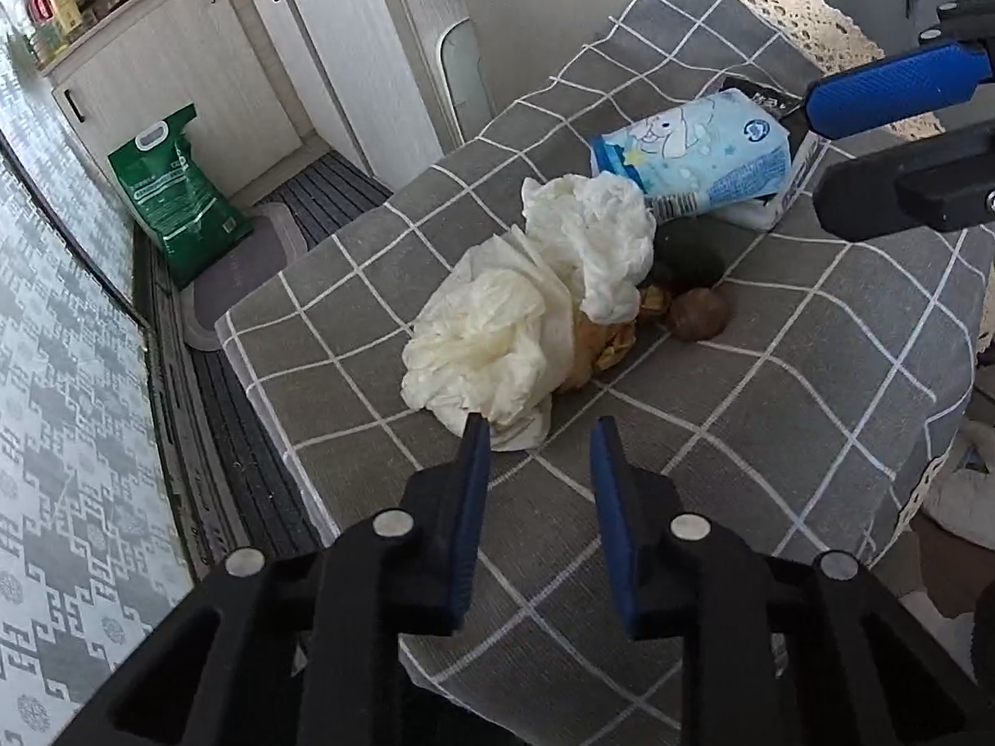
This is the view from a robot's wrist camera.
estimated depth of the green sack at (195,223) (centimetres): 105
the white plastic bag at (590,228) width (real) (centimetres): 4
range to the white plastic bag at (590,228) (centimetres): 16
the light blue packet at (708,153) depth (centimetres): 18
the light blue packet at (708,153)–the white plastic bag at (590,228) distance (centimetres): 6
